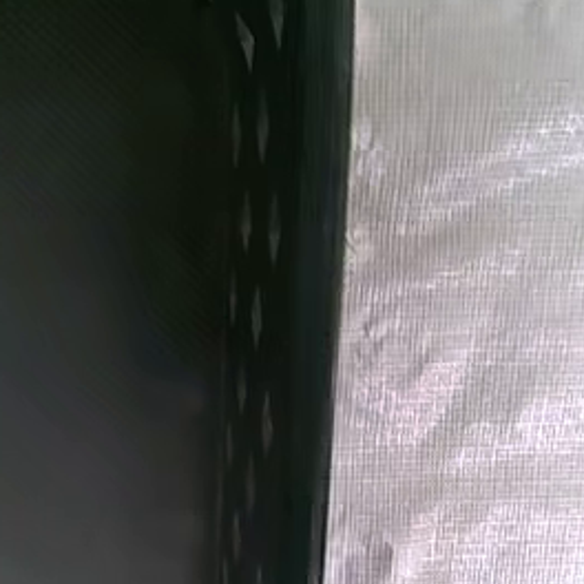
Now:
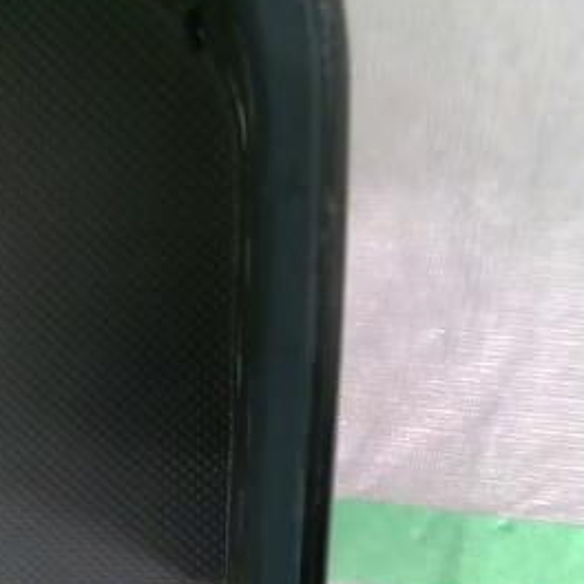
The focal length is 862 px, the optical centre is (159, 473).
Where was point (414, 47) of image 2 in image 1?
out of view
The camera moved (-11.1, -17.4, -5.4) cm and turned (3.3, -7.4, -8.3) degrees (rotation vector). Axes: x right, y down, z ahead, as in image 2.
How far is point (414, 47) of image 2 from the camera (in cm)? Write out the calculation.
Match in image 1: out of view, so can't triangulate
Depth ≈ 15.1 cm
